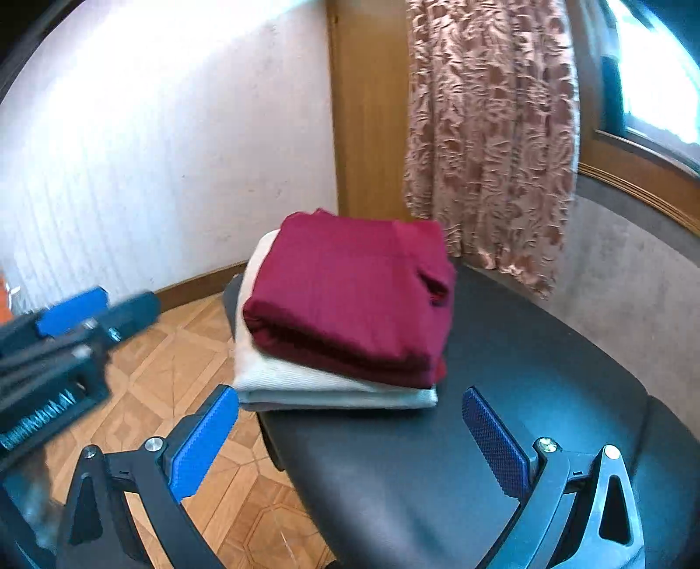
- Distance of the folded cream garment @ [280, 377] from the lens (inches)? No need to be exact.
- It's about 10 inches away.
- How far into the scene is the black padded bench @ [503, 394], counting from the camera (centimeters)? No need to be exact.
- It's roughly 31 centimeters from the lens.
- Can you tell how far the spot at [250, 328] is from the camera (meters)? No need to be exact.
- Close to 0.28 meters.
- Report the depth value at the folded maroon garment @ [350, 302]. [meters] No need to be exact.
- Its depth is about 0.27 meters.
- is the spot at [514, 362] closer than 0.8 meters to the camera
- Yes
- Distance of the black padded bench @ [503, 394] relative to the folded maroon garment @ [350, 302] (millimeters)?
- 249 millimeters or so.
